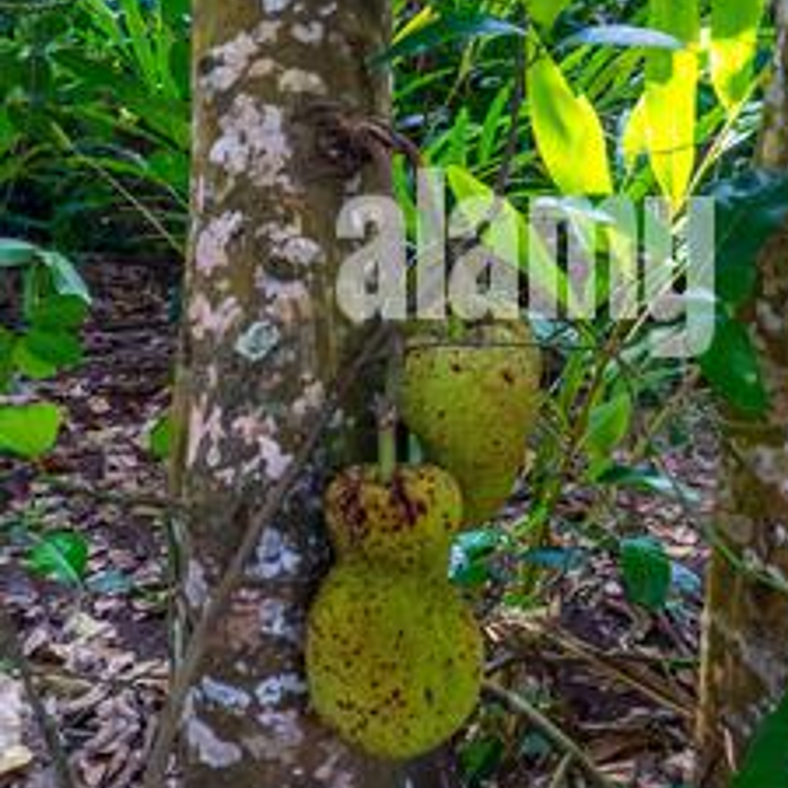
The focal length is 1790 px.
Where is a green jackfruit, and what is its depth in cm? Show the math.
Location: (394, 618)
Opposite edges: (394, 474), (394, 758)
Size in the image = 758 - 474 = 284 px
Actual size: about 30.3 cm
Depth = focal length * actual size / size in the image = 1790 * 30.3 / 284 = 191.0 cm
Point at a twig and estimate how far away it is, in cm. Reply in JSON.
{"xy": [197, 660], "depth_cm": 186.7}
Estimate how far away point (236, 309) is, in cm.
197.3
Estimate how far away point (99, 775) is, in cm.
300.6
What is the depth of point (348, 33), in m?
2.010
